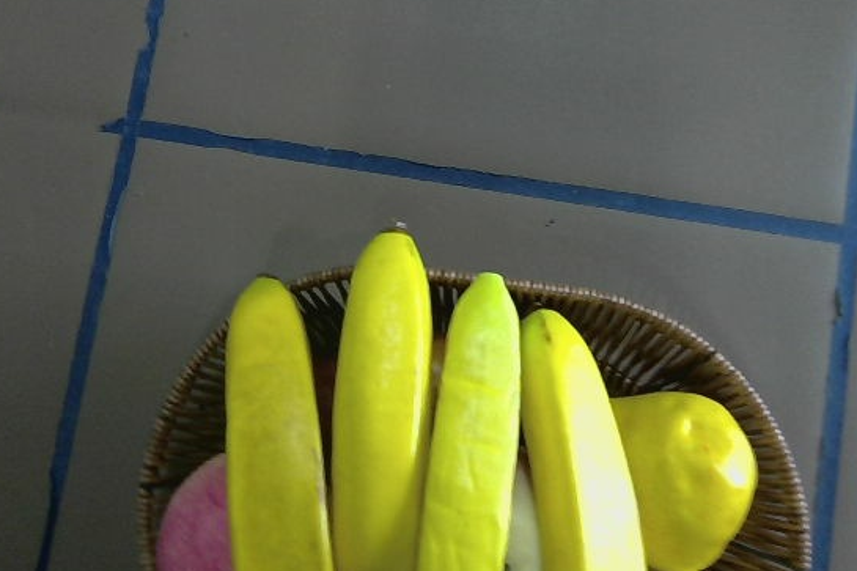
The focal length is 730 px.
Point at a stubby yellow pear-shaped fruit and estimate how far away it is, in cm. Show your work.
Position in the image: (694, 466)
Edge pixels: (636, 490), (755, 463)
Apparent span = √((755 - 636)² + (490 - 463)²) = 122 px
Actual span ≈ 5.4 cm
Distance = focal length × actual span / apparent span = 730 × 5.4 / 122 = 32.3 cm
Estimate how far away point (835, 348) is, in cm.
38.1
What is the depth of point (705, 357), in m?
0.34
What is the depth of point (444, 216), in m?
0.40
